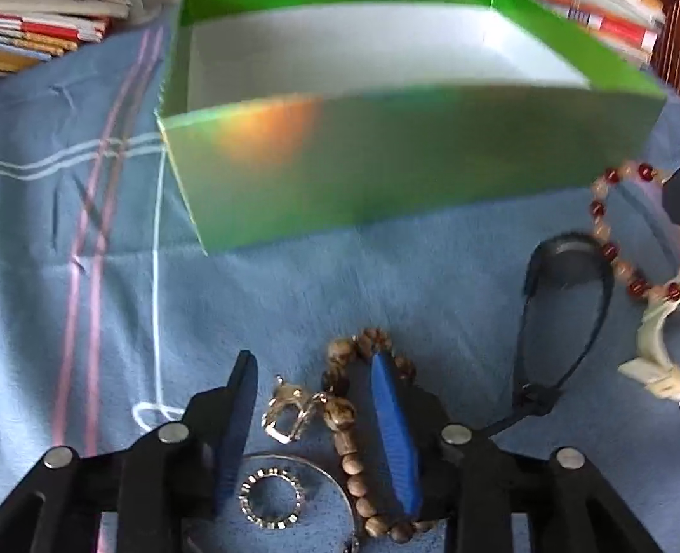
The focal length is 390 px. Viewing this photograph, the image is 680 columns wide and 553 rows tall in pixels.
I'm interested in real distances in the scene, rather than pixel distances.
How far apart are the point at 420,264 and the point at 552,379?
7.9cm

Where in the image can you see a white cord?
(157, 264)

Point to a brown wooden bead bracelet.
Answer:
(352,459)

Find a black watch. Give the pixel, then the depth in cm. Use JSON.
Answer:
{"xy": [563, 302], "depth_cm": 16.4}

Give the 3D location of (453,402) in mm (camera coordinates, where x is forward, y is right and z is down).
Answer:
(139, 43, 48)

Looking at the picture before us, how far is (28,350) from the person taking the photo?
0.135 meters

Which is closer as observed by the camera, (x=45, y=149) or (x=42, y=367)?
(x=42, y=367)

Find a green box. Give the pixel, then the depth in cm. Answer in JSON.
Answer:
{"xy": [408, 175], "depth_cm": 16.1}

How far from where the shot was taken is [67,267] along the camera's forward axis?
0.162m

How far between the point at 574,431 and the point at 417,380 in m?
0.073

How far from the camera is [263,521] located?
10.9 cm

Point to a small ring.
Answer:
(269, 497)

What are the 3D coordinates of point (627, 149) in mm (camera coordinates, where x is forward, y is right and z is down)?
(187, 183, -77)

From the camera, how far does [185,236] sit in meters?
0.176

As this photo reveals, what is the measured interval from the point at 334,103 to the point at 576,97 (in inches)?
4.57

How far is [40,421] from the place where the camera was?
119mm

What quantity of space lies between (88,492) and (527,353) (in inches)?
6.30

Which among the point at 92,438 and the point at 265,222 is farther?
the point at 265,222

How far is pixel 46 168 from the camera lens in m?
0.203

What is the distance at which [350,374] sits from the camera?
0.144m

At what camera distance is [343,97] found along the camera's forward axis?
119 millimetres

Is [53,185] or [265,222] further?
[53,185]
